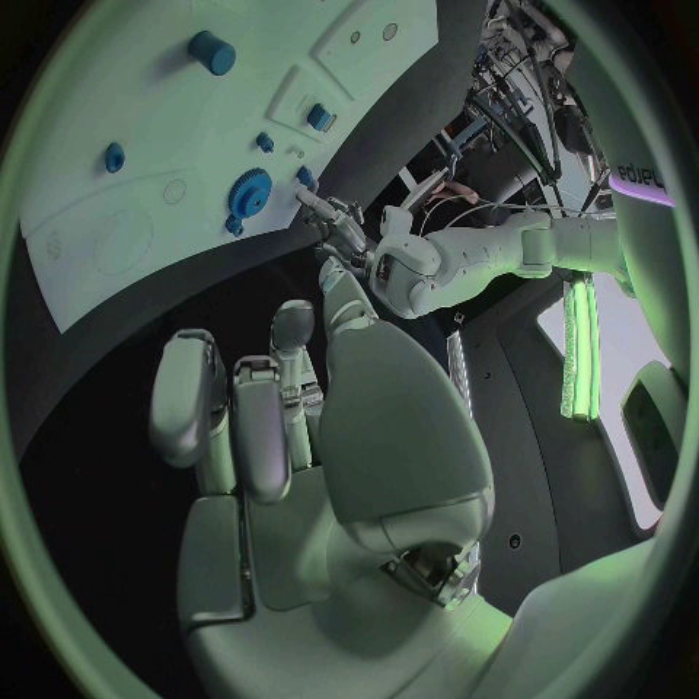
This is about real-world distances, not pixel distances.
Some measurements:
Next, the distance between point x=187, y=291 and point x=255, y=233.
13.9 centimeters
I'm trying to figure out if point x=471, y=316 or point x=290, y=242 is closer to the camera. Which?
Point x=290, y=242
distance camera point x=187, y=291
25.1 centimeters
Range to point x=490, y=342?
195.6 centimeters
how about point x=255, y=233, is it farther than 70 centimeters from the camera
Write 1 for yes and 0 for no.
0
